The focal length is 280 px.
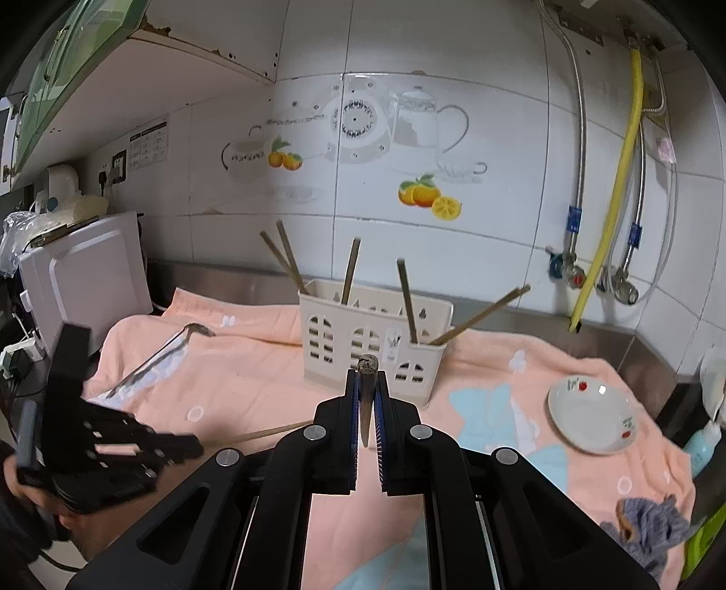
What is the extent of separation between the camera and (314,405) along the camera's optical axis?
0.367m

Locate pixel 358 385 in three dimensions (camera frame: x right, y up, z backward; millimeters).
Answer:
(-2, -31, -111)

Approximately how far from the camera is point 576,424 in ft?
1.028

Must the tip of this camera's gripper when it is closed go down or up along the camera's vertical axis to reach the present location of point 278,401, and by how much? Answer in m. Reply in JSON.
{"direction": "down", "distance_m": 0.092}

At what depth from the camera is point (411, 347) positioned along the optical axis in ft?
1.082

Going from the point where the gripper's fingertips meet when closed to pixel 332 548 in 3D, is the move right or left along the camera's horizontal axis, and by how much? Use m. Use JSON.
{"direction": "left", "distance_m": 0.028}

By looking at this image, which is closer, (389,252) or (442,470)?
(442,470)

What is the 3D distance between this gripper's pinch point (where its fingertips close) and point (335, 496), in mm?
200

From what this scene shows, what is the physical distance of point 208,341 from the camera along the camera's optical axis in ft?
1.465

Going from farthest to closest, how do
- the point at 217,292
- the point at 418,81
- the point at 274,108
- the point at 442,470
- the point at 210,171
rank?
the point at 217,292, the point at 210,171, the point at 274,108, the point at 418,81, the point at 442,470

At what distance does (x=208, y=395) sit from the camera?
0.351m

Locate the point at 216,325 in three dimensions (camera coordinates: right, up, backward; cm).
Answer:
(-29.7, -3.3, -51.8)

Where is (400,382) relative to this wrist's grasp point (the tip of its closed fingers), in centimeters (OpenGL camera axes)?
(5.0, -6.0, -22.9)

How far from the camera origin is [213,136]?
0.406m

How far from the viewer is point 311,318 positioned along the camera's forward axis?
357mm

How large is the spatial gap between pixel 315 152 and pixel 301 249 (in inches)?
6.68

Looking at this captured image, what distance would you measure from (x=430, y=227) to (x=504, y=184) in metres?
0.139

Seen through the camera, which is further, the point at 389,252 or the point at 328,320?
the point at 389,252

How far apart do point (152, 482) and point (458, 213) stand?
1.592ft

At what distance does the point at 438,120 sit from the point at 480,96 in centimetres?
8.4

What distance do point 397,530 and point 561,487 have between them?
21.4 centimetres

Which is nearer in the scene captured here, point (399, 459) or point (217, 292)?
point (399, 459)

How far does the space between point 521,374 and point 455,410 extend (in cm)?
16.1

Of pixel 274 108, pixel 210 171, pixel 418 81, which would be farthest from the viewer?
pixel 210 171

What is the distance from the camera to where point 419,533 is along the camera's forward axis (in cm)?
20.7

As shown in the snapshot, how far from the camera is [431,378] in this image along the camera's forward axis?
13.79 inches

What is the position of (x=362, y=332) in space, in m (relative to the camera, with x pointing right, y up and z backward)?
(0.001, -0.029, -0.338)
